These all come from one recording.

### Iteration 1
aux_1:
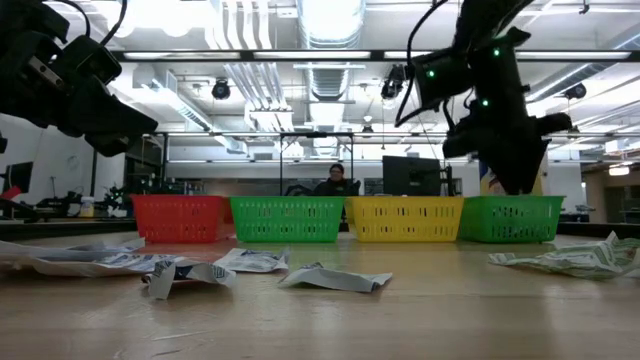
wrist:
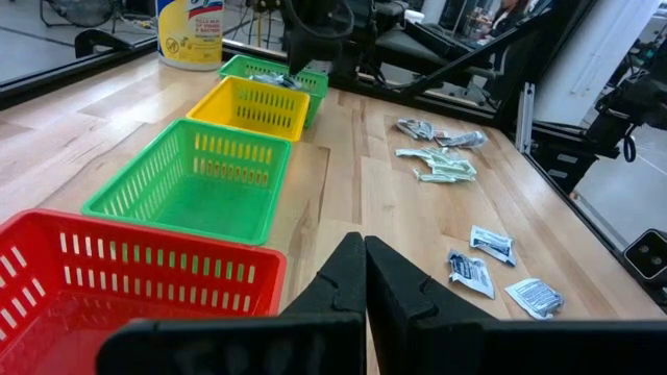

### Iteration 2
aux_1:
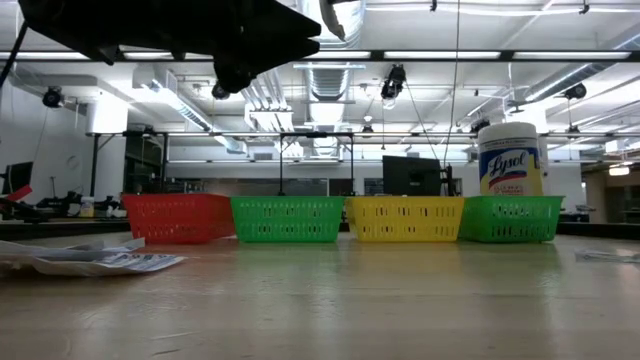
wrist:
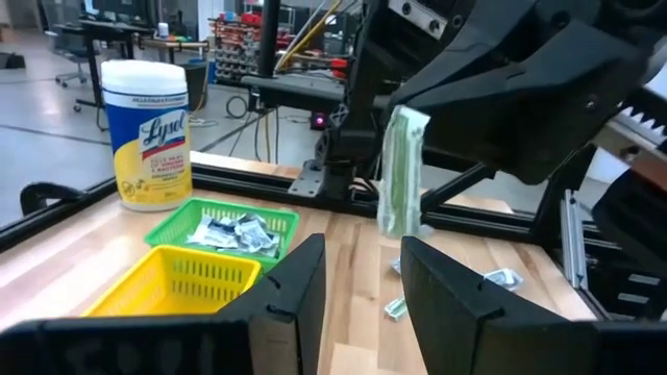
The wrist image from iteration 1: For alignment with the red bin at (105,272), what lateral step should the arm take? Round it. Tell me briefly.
7 inches to the left, more or less.
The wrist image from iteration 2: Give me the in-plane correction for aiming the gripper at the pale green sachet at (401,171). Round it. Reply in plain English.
Needs 0 inches to the right and 1 inch up to point at the pale green sachet at (401,171).
